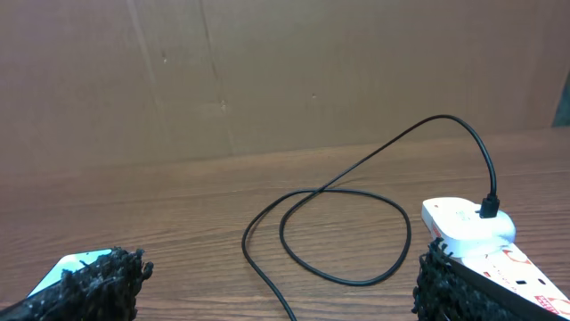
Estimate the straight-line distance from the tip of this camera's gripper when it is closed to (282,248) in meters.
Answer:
0.289

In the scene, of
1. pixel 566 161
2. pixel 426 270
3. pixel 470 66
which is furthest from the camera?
pixel 470 66

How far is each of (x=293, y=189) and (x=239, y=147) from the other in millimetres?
213

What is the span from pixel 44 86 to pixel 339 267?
0.726 m

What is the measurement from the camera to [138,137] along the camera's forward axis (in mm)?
669

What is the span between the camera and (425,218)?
0.374 meters

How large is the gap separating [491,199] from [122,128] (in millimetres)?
697

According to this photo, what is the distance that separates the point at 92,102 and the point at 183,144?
218 millimetres

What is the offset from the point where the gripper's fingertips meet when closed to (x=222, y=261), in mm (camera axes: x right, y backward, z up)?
(-76, -270, -95)

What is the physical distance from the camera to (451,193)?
1.409 feet

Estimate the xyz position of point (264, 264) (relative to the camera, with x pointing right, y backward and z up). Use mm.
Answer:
(-21, -353, -129)

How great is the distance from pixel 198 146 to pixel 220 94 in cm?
13.6

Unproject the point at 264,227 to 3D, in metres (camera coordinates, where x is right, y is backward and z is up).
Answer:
(-0.025, -0.415, -0.098)

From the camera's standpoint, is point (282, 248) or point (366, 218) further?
point (366, 218)

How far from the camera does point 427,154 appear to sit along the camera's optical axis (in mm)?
548

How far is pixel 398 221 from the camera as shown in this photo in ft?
1.280

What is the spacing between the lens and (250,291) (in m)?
0.319

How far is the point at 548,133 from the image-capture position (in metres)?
0.562

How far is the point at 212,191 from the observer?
1.733 feet

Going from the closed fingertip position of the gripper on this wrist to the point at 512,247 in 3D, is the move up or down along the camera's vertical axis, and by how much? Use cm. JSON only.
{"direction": "down", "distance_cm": 5.7}

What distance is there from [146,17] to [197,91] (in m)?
0.166

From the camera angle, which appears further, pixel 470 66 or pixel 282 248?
pixel 470 66

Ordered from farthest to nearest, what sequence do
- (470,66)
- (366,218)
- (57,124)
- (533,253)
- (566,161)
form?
(57,124) > (470,66) > (566,161) > (366,218) > (533,253)

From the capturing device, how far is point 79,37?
58.4cm

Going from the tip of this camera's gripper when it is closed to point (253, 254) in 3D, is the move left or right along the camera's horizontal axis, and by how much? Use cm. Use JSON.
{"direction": "left", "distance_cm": 3.7}

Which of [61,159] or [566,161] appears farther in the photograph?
[61,159]

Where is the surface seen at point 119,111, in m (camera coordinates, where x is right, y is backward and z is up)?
(-0.365, -0.645, 0.108)
